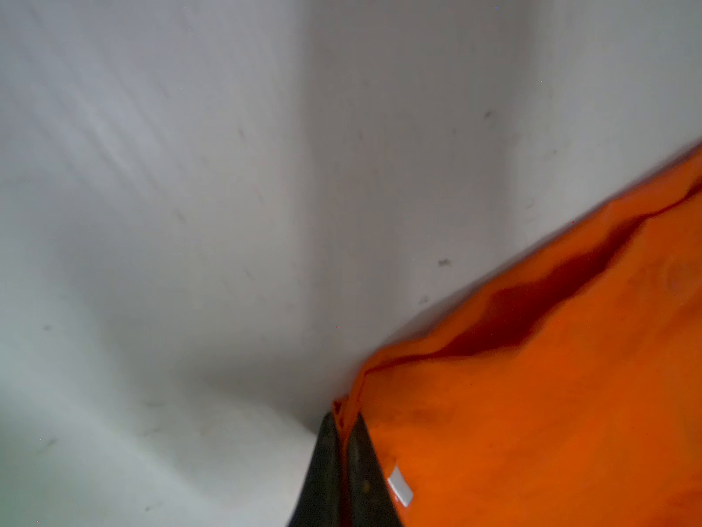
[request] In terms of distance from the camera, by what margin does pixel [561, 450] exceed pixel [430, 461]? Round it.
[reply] 3 centimetres.
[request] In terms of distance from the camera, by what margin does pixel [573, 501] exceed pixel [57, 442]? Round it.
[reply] 10 centimetres.
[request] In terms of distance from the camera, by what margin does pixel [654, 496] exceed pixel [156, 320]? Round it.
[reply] 14 centimetres.
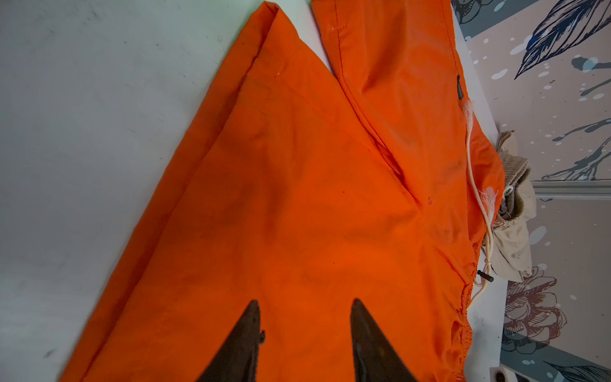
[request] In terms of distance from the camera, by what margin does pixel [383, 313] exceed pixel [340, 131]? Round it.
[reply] 4 centimetres.
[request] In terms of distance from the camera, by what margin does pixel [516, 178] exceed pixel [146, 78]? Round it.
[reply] 33 centimetres.
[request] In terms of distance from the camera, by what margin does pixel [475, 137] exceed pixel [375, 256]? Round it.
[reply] 18 centimetres.
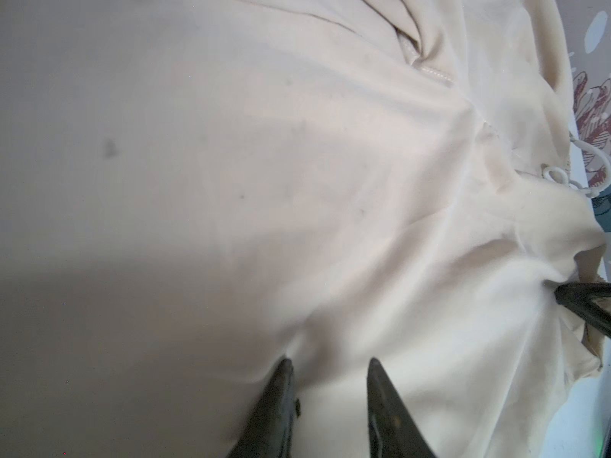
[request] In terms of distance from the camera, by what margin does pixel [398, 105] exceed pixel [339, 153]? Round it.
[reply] 2 centimetres.
